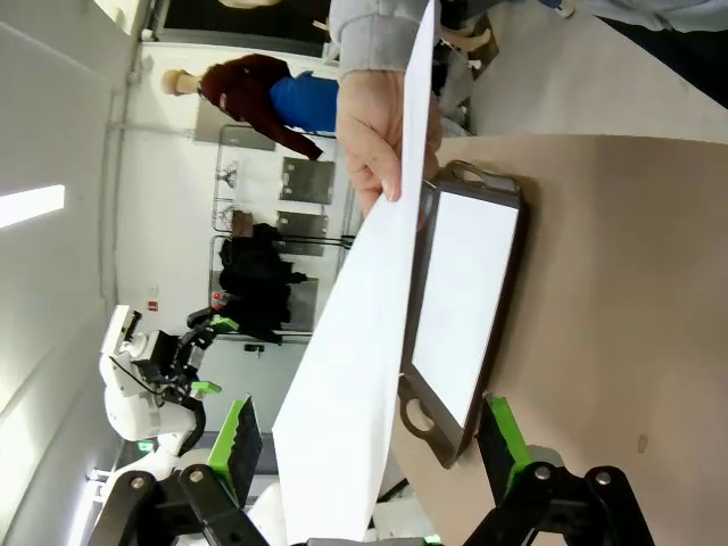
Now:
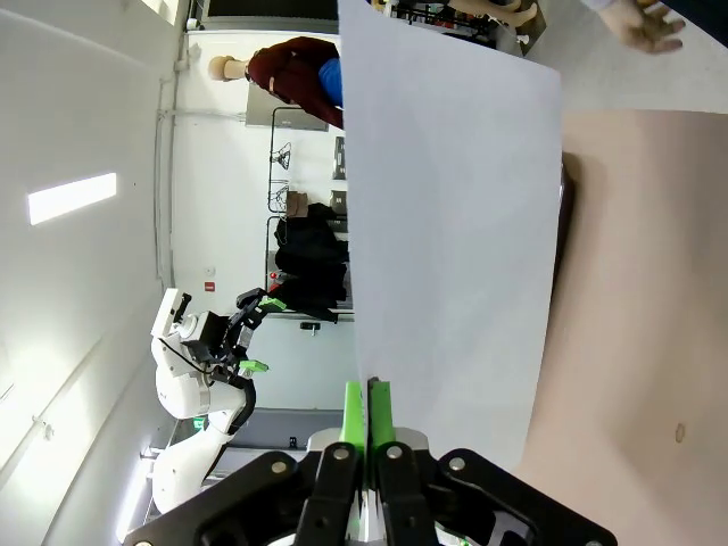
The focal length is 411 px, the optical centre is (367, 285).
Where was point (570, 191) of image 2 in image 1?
[525, 215]
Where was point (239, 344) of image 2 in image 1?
[190, 364]
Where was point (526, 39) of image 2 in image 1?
[477, 64]
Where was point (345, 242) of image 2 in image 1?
[289, 264]
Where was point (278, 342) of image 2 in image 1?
[221, 363]
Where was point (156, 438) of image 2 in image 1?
[101, 460]
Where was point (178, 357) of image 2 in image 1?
[128, 377]
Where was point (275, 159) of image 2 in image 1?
[222, 178]
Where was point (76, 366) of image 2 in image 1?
[21, 384]
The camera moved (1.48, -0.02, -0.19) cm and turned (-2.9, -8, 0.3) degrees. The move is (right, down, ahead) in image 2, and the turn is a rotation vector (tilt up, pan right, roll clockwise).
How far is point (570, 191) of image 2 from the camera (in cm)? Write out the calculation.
Same point in image 1: (525, 215)
Lens distortion: too large to triangulate
Estimated depth: about 39.1 cm
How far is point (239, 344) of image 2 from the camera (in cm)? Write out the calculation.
Same point in image 1: (190, 364)
Lens distortion: too large to triangulate
Estimated depth: about 56.2 cm
